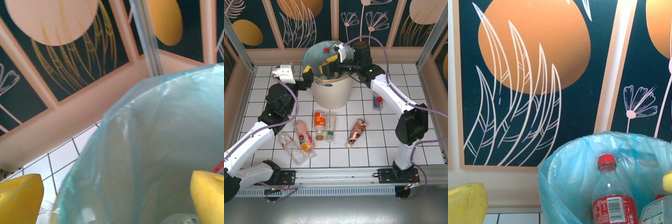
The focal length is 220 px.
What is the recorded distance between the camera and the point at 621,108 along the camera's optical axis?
1.778 feet

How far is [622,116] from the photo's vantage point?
1.807 feet

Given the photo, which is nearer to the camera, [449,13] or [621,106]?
[449,13]

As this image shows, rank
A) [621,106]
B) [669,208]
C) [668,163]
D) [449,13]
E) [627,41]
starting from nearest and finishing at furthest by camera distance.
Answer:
[669,208] < [668,163] < [449,13] < [627,41] < [621,106]

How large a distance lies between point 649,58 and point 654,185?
294mm

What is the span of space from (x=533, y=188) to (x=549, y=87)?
0.927 feet

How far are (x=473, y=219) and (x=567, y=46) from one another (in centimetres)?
43.6

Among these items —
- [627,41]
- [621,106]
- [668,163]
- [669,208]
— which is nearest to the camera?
[669,208]

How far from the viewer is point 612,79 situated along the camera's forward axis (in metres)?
0.514

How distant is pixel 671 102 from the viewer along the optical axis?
54.8 cm

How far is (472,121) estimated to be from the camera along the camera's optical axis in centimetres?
52.4

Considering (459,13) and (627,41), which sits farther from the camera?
(627,41)

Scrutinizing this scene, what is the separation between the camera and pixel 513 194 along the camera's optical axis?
605 millimetres

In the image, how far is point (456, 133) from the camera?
53.1cm

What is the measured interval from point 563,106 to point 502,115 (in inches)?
5.57

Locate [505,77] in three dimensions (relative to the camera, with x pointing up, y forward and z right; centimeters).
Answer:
(7.3, 49.4, -11.7)

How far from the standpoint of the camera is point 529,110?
525 millimetres

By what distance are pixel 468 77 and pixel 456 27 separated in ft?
0.320

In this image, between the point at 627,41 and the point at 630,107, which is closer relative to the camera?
the point at 627,41

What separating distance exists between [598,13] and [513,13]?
175mm

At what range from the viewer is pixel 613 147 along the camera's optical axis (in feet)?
1.228

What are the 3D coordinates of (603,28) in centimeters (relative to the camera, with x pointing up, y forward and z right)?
(18.1, 47.1, 9.5)

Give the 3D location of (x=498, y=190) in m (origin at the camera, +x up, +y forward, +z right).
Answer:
(-0.205, 0.596, -0.161)
